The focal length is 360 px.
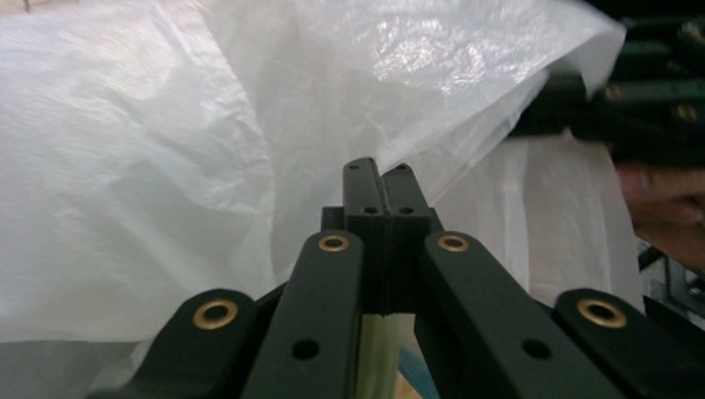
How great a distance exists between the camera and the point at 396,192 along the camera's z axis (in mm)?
96

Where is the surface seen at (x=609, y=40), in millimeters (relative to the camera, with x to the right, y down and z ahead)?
(103, -63, 142)

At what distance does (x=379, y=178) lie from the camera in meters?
0.105

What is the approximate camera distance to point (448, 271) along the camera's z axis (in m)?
0.067

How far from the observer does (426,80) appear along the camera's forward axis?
0.144m

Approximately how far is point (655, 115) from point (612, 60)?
0.092 feet

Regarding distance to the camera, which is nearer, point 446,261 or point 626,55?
point 446,261

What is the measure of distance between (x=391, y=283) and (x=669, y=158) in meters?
0.134

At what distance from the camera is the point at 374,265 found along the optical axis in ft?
0.282

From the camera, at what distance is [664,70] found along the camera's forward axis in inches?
5.70

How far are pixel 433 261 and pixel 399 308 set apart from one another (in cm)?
2.4

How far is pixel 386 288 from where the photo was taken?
0.088 m

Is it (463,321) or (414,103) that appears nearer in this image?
(463,321)

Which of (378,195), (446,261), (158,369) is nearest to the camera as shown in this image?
(158,369)

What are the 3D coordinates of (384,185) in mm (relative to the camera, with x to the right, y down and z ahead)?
(10, -4, 101)

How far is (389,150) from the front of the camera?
0.413ft

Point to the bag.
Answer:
(250, 132)

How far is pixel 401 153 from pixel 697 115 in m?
0.107
